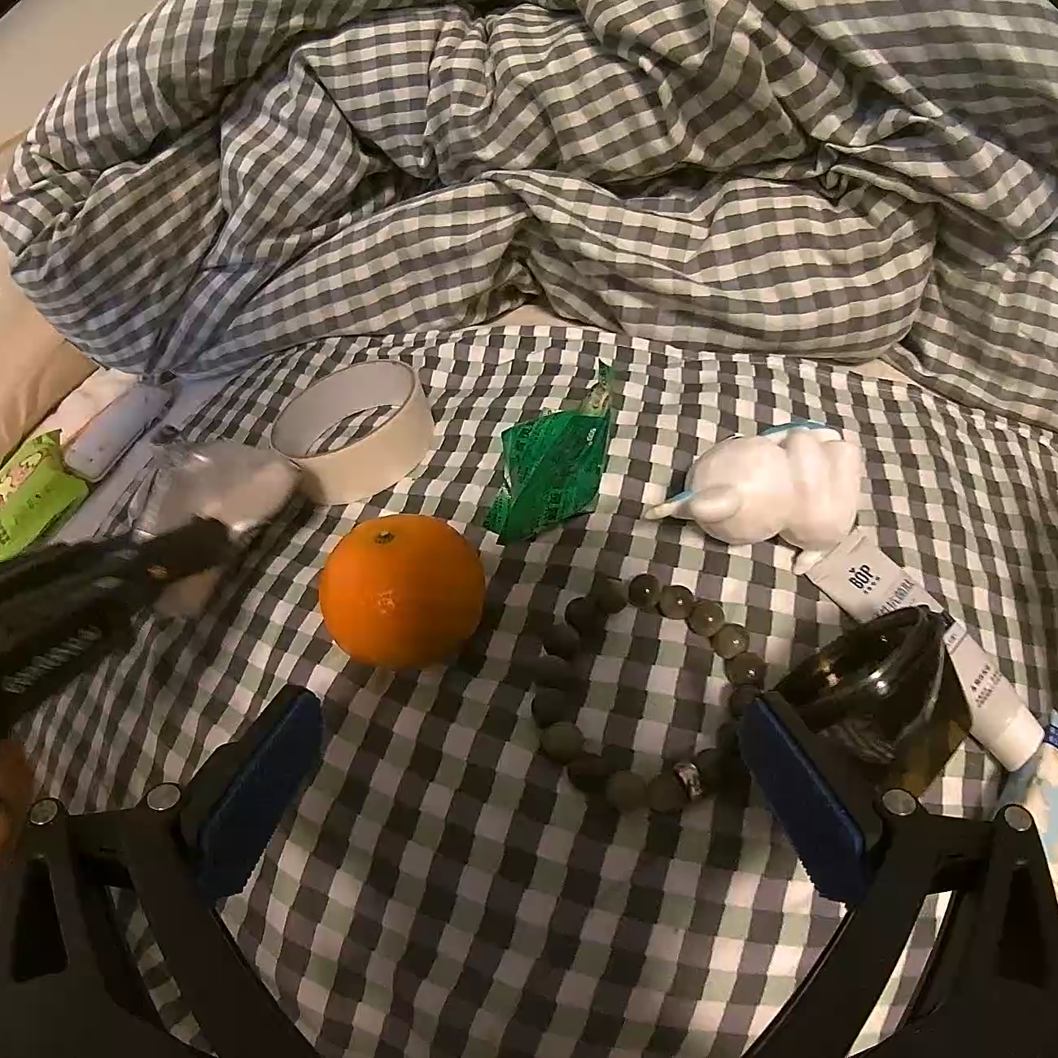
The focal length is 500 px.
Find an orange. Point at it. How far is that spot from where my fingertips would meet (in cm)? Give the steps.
Where the fingertips would meet: at (538, 684), depth ≈ 12.9 cm
Orange: at (400, 589), depth ≈ 14.5 cm
Forward = object depth - fingertip depth = 14.5 - 12.9 = 1.6 cm
Right of the fingertips ≈ -4.0 cm
Down from the fingertips ≈ -2.4 cm
Total distance = √(forward² + right² + down²) = √(1.6² + (-4.0)² + (-2.4)²) = 4.9 cm
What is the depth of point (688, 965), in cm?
9.5
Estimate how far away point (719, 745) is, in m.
0.14
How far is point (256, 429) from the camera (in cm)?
26.6
